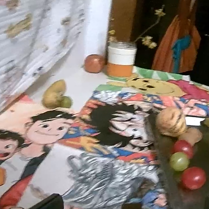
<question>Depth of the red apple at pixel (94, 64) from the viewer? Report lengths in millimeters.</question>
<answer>690 millimeters</answer>
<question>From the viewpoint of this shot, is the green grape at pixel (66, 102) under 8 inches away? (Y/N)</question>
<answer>N</answer>
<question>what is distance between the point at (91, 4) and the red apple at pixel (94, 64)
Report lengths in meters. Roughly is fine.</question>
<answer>0.22 meters</answer>
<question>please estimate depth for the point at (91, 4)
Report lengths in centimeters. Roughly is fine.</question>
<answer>71 centimeters</answer>
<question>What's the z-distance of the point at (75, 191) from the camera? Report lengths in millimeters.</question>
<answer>230 millimeters</answer>
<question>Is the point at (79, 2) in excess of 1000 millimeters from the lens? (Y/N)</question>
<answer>N</answer>
